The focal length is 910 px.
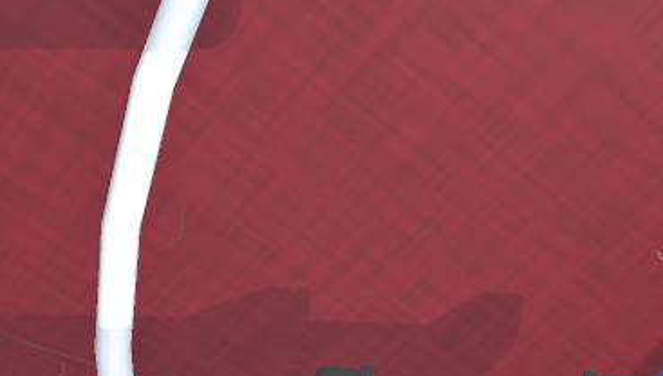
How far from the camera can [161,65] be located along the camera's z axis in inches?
4.27

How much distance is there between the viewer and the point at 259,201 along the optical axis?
4.83 inches

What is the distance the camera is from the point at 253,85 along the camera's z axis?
11.4 cm

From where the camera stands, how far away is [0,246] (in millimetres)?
129

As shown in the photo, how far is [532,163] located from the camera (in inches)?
4.61

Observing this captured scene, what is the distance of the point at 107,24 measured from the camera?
112 mm
